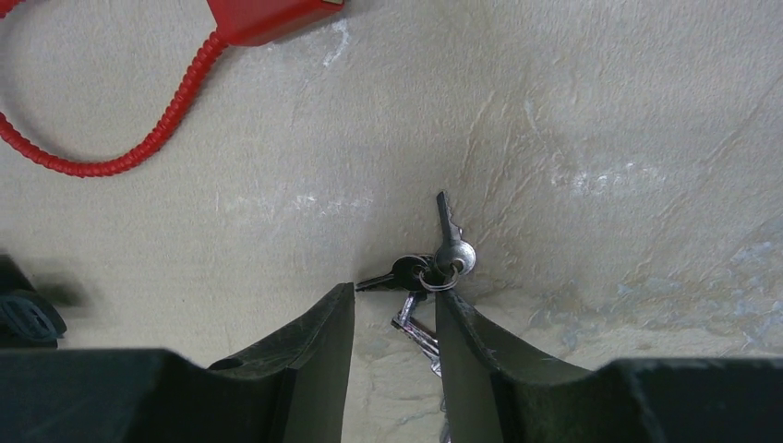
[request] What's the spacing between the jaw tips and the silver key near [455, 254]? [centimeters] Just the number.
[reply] 2.8
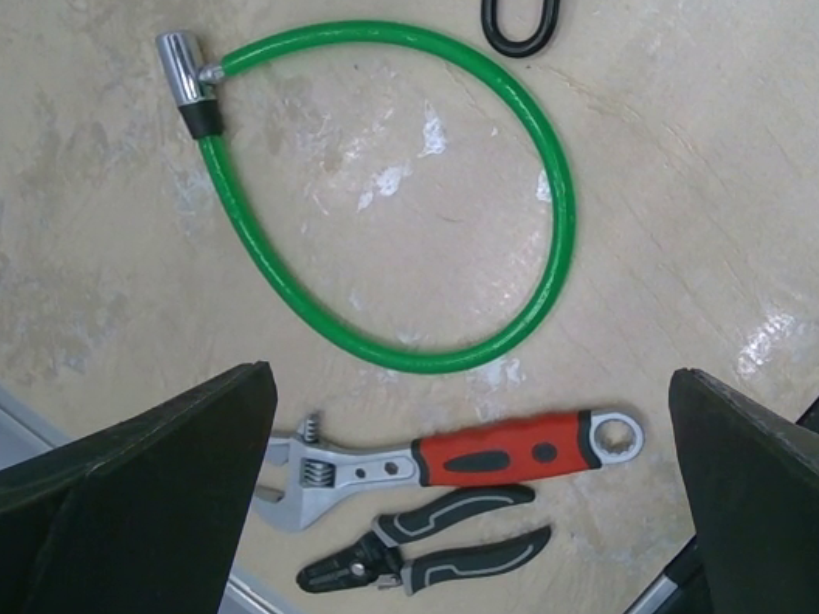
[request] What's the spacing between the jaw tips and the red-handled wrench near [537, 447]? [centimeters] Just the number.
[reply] 23.6
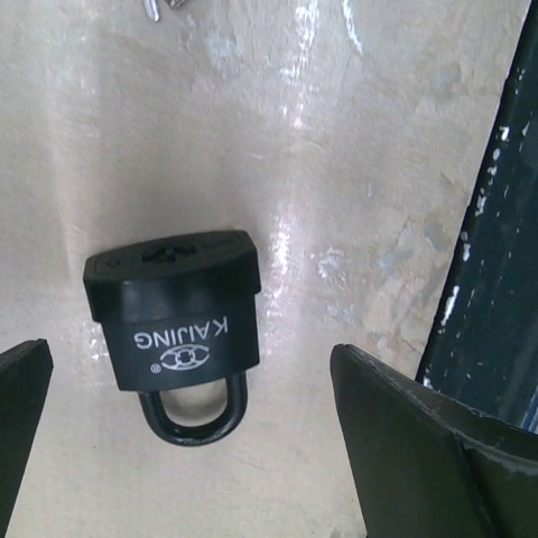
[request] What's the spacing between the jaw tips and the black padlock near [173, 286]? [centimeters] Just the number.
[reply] 2.1
